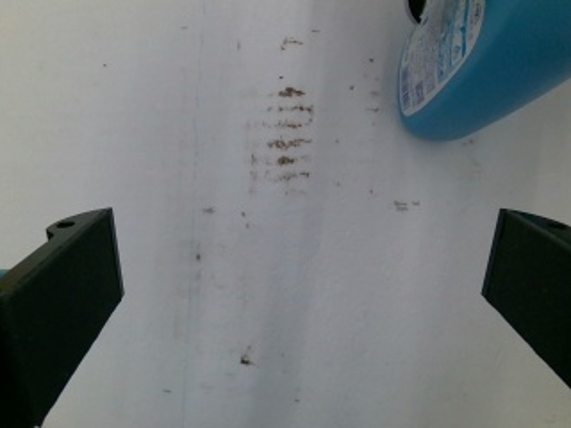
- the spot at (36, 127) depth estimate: 26 centimetres
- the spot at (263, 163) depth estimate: 26 centimetres
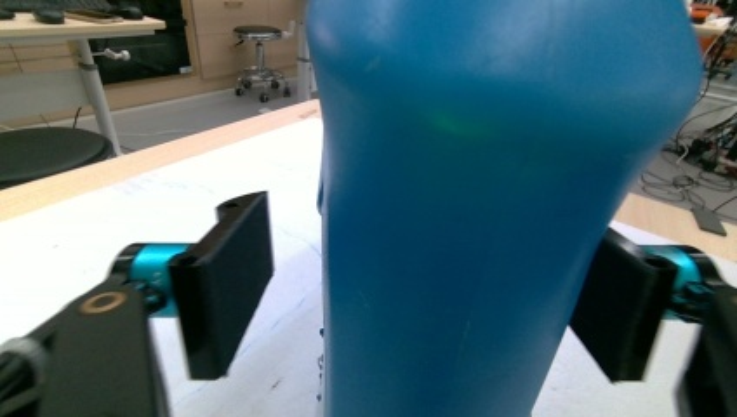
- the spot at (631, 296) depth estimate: 7 centimetres
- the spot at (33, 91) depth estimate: 135 centimetres
